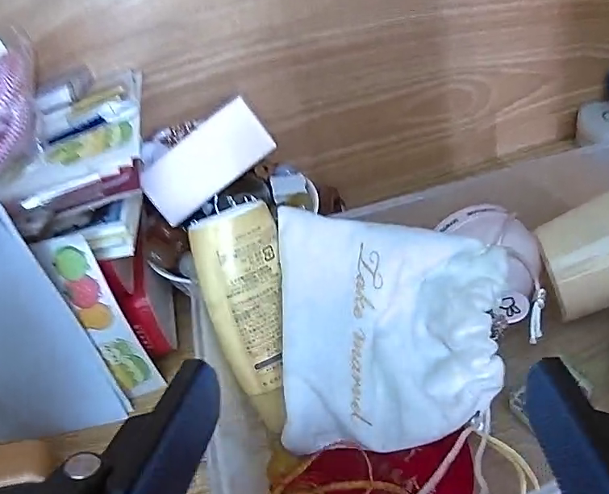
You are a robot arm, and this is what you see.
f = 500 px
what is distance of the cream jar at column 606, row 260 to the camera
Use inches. 8.1 inches.
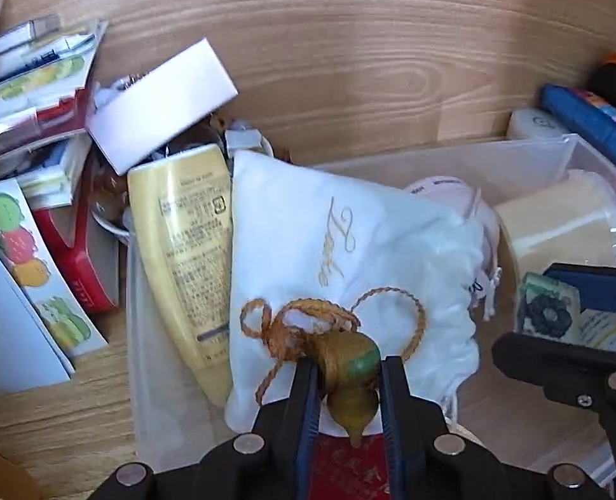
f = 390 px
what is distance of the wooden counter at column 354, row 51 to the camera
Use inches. 9.9 inches.
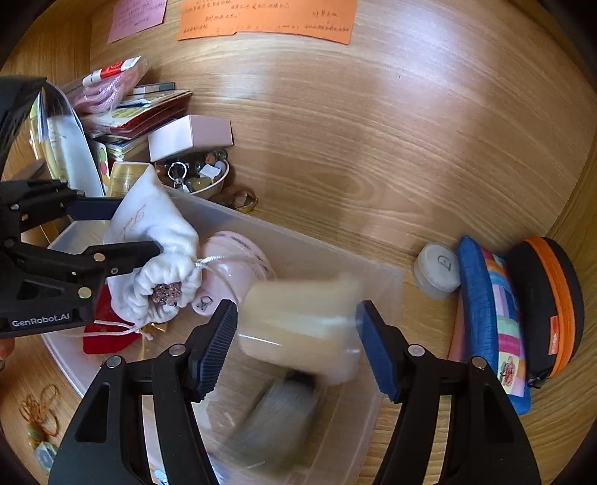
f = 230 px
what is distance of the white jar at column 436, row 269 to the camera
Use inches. 8.7 inches.
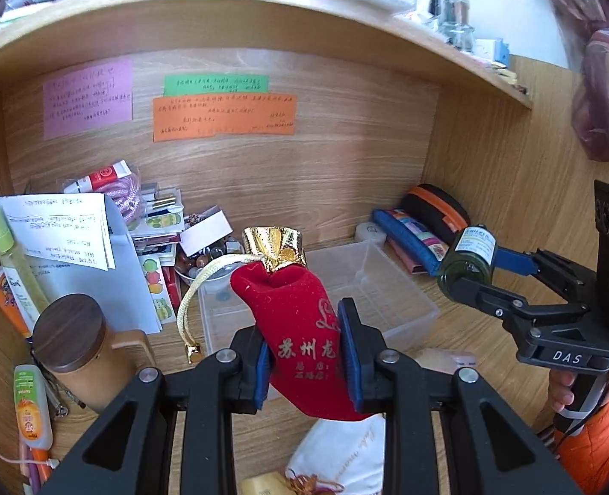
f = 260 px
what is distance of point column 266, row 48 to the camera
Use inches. 10.7 inches.
